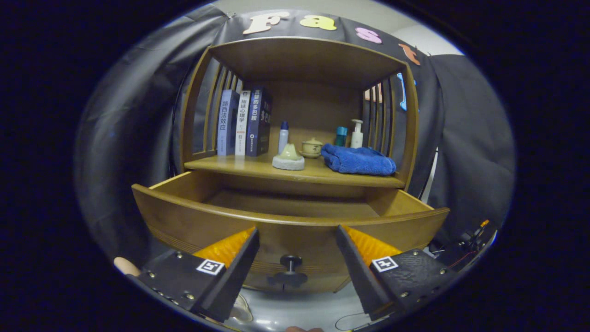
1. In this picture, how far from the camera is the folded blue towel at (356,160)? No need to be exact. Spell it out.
Thirty-three centimetres.
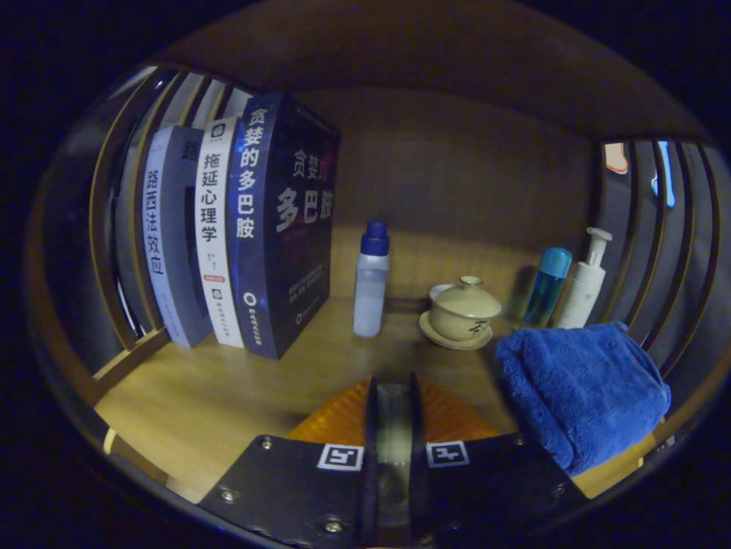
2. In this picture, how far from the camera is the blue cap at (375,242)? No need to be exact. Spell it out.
Twenty-four centimetres.
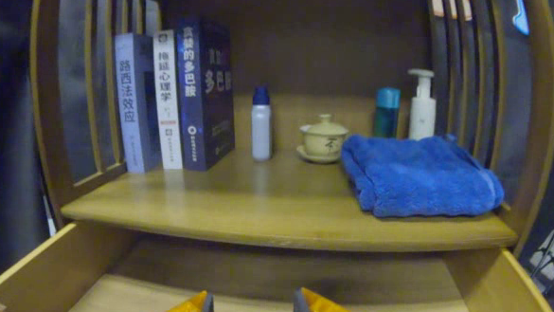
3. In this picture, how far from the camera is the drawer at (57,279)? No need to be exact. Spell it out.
Twenty-seven centimetres.
